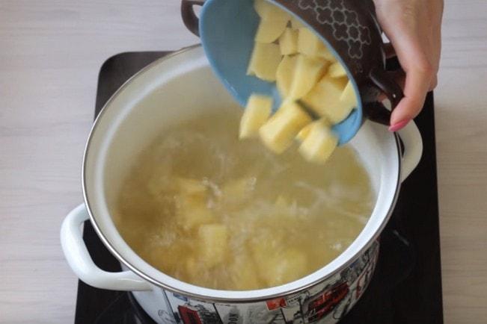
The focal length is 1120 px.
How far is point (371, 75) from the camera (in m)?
0.719
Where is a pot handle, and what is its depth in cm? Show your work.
Location: (85, 260)
Opposite edges: (62, 222), (126, 290)
Span in the image = √((126 − 62)² + (290 − 222)²) = 93 px
Actual span ≈ 6.3 cm
Depth = focal length × actual span ÷ span in the image = 1120 × 6.3 ÷ 93 = 75.9 cm
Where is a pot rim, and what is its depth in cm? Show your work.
Location: (216, 296)
Opposite edges: (81, 171), (355, 258)
Span in the image = √((355 − 81)² + (258 − 171)²) = 287 px
Actual span ≈ 18.8 cm
Depth = focal length × actual span ÷ span in the image = 1120 × 18.8 ÷ 287 = 73.4 cm
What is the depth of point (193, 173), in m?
0.881
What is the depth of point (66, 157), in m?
0.925
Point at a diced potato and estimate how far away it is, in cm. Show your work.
Location: (283, 127)
Opposite edges: (266, 146), (301, 107)
Span in the image = √((301 − 266)² + (146 − 107)²) = 52 px
Actual span ≈ 3.6 cm
Depth = focal length × actual span ÷ span in the image = 1120 × 3.6 ÷ 52 = 77.5 cm
